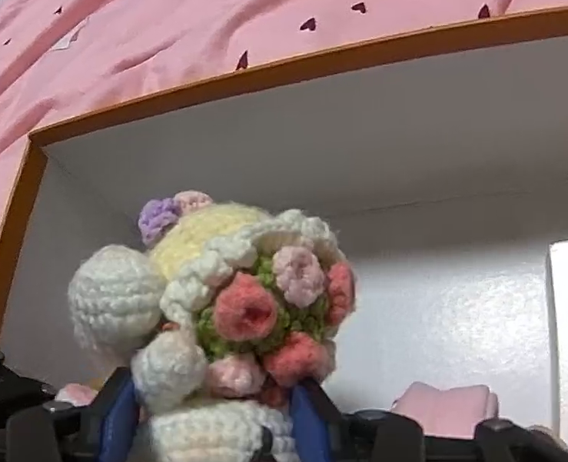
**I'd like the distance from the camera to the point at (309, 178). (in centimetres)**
29.2 centimetres

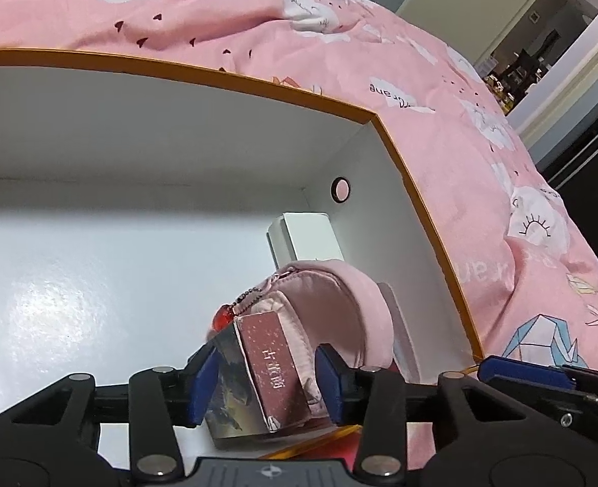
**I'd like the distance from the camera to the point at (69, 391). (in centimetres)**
8.0 centimetres

